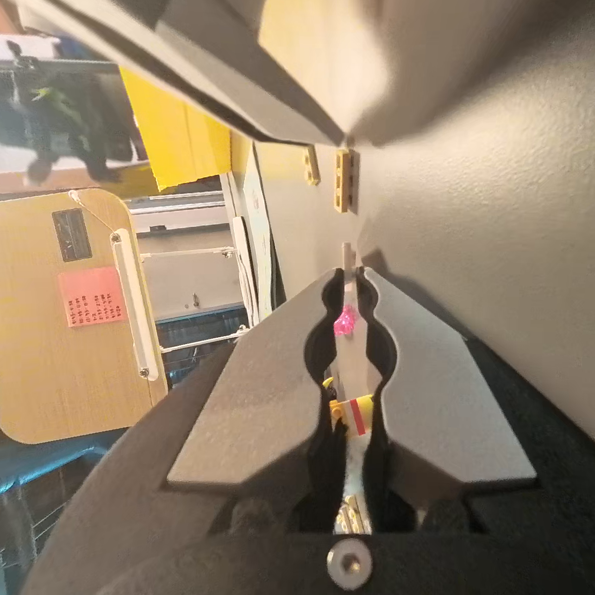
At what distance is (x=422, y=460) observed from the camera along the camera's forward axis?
0.208 feet

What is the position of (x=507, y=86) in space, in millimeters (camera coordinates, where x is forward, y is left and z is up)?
(71, -43, 42)

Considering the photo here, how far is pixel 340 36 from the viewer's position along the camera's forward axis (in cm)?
14.3

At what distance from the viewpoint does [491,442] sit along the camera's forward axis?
65 mm

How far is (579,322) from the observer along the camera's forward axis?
62 millimetres

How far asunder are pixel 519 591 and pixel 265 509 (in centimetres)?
3.8

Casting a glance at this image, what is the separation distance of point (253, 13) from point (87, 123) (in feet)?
3.015

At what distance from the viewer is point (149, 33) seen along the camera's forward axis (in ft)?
0.324

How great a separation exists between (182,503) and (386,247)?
0.335 feet

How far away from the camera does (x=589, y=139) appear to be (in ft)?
0.183

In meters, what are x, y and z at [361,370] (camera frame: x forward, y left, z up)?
(0.180, -0.034, -0.037)

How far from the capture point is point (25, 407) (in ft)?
1.958

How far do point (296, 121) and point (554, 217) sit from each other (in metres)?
0.087

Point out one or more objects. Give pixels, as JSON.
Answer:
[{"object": "small white square plate", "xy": [346, 262]}]

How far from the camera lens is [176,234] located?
4.461 m
